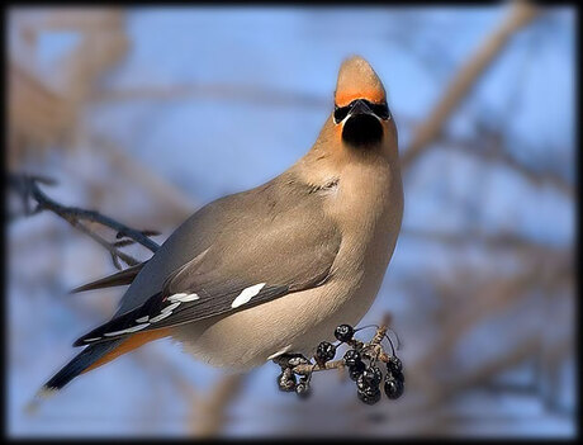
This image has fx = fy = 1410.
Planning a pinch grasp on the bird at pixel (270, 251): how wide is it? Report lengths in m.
0.067 m
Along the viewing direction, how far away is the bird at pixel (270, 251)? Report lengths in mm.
558 mm
